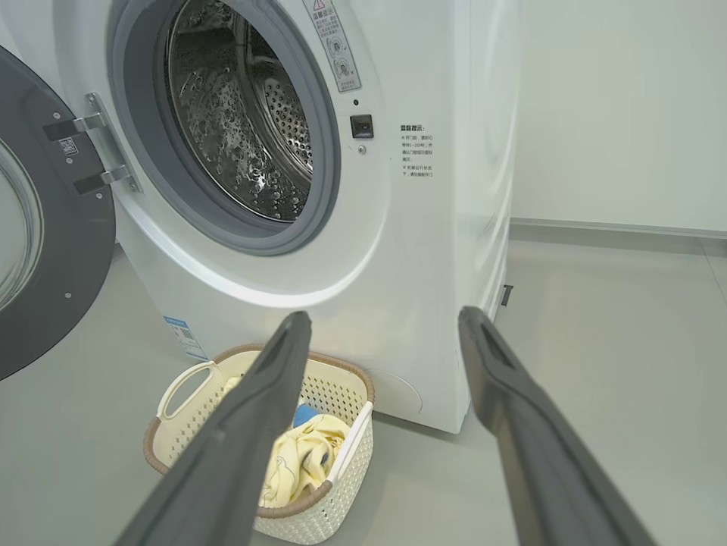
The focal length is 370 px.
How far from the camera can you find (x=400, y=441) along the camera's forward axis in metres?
0.588

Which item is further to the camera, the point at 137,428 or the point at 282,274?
the point at 137,428

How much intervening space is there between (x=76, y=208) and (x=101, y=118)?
124 millimetres

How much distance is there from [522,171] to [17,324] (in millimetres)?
996

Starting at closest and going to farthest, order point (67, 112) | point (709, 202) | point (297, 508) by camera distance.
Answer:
point (297, 508) < point (67, 112) < point (709, 202)

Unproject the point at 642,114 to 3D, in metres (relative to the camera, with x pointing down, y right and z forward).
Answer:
(-0.338, 0.593, 0.755)

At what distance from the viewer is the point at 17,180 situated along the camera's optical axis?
1.486 feet

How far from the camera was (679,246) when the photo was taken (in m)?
0.901

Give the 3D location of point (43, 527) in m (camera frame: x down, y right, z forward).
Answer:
(0.385, -0.485, 0.567)

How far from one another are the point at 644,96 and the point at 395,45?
0.739 meters

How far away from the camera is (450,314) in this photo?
421 mm

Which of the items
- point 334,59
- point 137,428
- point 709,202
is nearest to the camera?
point 334,59

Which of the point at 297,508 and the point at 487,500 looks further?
the point at 487,500

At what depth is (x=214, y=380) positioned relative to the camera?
0.598m

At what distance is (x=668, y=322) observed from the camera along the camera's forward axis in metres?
0.704

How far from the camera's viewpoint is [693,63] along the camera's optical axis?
675 millimetres

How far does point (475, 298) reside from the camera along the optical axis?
1.607 ft

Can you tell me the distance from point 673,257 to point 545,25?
2.041ft

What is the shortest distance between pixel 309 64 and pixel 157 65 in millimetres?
265

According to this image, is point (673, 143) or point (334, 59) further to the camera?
point (673, 143)

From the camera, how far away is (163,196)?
55.1 cm

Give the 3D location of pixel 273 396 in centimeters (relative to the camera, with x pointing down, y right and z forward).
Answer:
(2.7, -2.0, 8.3)

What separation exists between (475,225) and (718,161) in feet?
2.377
